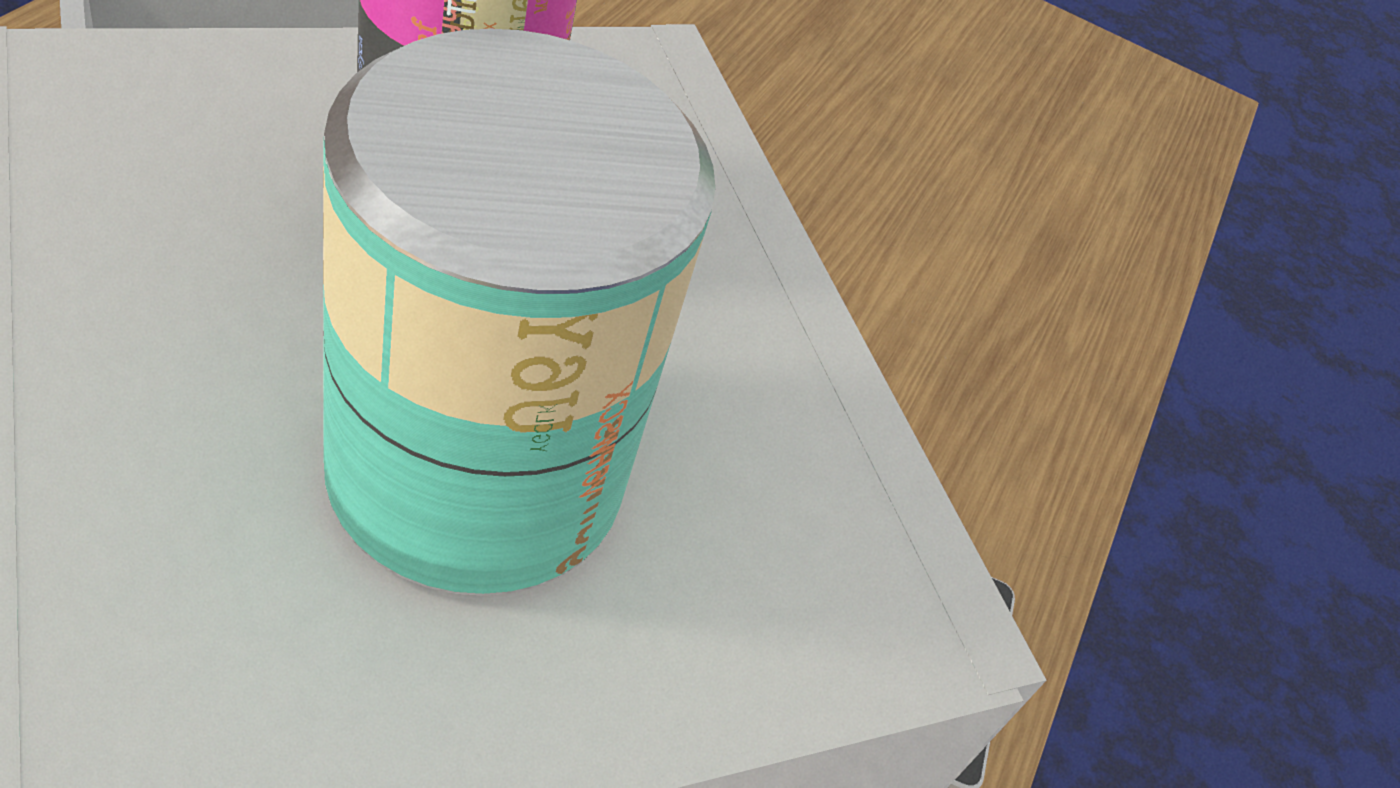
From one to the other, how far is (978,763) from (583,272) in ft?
1.786

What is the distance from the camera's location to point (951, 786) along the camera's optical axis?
2.211ft

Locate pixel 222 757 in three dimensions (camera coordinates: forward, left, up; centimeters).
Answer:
(25.6, 9.8, -7.5)

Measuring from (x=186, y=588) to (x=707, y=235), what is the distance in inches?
7.47

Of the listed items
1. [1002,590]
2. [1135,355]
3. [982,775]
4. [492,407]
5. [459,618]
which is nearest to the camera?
[492,407]

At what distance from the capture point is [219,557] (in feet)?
0.935

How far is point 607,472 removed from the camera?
0.273 m

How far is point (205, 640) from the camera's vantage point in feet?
0.891

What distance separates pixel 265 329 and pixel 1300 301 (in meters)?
2.607

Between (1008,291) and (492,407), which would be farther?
(1008,291)

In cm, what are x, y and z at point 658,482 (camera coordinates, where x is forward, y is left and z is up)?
(32.7, 1.1, -2.3)

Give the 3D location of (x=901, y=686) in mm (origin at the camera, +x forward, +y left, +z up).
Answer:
(304, -49, -71)

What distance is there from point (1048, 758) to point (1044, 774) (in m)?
0.027

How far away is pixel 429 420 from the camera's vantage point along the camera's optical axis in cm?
24.3

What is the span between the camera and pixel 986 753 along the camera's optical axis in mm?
687

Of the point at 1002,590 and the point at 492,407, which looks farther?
the point at 1002,590

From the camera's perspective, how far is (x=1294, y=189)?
2827mm

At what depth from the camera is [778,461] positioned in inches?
13.43

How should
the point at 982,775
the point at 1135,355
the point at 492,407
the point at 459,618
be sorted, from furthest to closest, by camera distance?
the point at 1135,355 > the point at 982,775 > the point at 459,618 > the point at 492,407

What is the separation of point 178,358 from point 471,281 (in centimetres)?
14.2

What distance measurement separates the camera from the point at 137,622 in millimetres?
271

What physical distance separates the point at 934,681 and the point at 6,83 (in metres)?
0.314
